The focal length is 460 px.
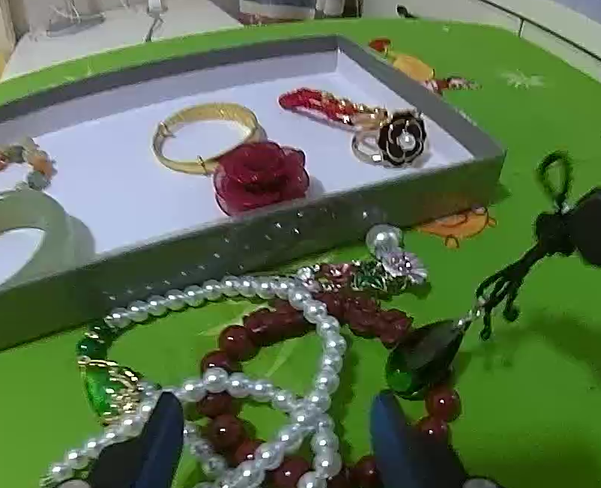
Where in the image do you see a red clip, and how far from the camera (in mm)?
(325, 103), 270 mm

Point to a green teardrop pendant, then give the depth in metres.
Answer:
(423, 366), 0.135 metres

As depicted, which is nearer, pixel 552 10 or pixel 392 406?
pixel 392 406

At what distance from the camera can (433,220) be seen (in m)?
0.21

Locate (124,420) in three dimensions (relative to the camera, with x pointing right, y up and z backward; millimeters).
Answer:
(-53, -52, -124)

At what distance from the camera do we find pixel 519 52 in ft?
1.46

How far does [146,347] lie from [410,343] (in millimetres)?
91

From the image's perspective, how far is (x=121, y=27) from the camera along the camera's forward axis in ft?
3.03

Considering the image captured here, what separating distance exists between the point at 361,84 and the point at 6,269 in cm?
24.6

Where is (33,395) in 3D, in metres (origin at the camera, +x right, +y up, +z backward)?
(-0.094, -0.052, -0.137)

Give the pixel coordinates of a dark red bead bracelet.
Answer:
(250, 332)

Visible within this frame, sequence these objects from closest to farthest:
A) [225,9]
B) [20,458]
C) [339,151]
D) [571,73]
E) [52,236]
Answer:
[20,458] < [52,236] < [339,151] < [571,73] < [225,9]

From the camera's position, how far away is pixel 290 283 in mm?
162

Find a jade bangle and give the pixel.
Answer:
(18,238)

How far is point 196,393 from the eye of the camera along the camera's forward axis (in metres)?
0.13

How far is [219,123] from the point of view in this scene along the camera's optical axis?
10.45 inches

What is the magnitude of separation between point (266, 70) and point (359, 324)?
214 mm

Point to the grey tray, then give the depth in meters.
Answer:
[142, 267], 0.154 meters

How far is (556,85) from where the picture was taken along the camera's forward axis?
38.0 centimetres

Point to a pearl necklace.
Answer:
[306,412]

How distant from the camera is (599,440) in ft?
0.44

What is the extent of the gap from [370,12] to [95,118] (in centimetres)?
70.8

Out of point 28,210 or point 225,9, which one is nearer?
point 28,210
